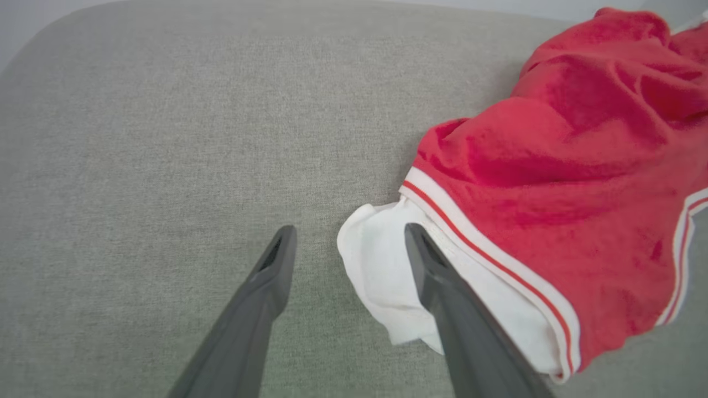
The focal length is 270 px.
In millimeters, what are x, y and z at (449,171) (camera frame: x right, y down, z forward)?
(56, -12, 161)

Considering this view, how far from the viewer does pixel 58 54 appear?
0.804 ft

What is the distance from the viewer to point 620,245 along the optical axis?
152 mm

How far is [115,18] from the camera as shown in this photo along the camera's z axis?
0.919ft

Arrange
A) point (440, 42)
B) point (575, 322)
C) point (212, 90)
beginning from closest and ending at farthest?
point (575, 322) < point (212, 90) < point (440, 42)

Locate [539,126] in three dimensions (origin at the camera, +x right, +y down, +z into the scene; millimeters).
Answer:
(109, -38, 159)

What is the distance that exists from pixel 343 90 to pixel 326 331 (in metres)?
0.18

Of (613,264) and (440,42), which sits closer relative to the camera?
(613,264)

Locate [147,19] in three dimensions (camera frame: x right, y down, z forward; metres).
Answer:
(-0.225, -0.187, 0.282)

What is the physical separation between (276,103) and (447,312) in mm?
196

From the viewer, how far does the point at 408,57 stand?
0.26 meters

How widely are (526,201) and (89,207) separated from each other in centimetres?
26.6

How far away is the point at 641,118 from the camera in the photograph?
0.462ft

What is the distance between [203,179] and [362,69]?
0.16m

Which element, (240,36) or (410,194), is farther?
(240,36)

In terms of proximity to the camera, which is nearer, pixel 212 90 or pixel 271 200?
pixel 271 200

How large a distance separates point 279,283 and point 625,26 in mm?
268

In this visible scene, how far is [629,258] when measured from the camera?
15.1cm

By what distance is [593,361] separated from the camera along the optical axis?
15.2 centimetres

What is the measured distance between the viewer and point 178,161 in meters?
0.18

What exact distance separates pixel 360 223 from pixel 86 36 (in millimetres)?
351

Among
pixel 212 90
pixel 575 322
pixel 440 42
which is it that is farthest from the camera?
pixel 440 42

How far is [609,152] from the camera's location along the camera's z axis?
14.7 centimetres
